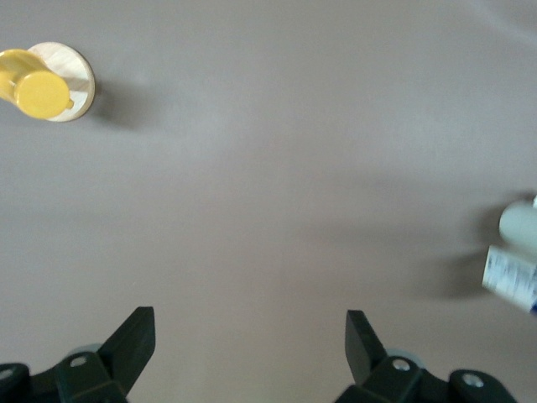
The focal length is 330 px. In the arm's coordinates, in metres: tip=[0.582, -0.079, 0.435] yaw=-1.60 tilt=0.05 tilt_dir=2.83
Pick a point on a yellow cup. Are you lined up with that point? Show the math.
Yellow cup: pixel (38, 91)
Spot straight below the gripper: (269, 206)
Error right in the picture ~ -0.293 m
Error up in the picture ~ 0.177 m
Picture right, in the arm's axes = (cos(yaw), sin(yaw)) = (cos(-1.60), sin(-1.60)) = (-0.029, -1.000)
Picture up, in the arm's axes = (-sin(yaw), cos(yaw)) = (1.000, -0.029)
Move = error right * picture right + error up * picture up = -0.293 * (-0.029, -1.000) + 0.177 * (1.000, -0.029) = (0.185, 0.288) m
Target = tip + move = (0.582, -0.079) + (0.185, 0.288) = (0.767, 0.209) m
Distance to move = sqrt(0.185**2 + 0.288**2) = 0.342 m
Lined up (within 0.02 m)? 0.342 >= 0.02, so no
